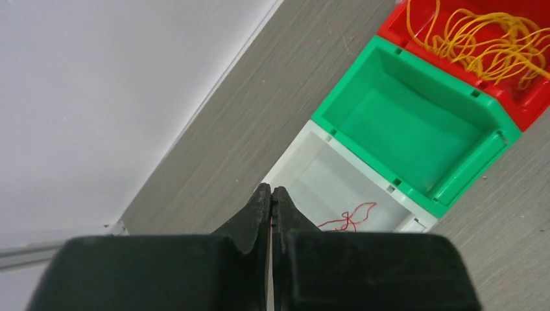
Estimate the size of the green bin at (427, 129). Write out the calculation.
Physical size ≈ 18.1 cm
Opposite edges: (349, 69), (482, 172)
Size in pixels = sqrt((482 - 349)^2 + (172 - 69)^2) = 168 px
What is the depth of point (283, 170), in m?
0.37
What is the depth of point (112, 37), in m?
0.37
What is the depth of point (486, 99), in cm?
26.2
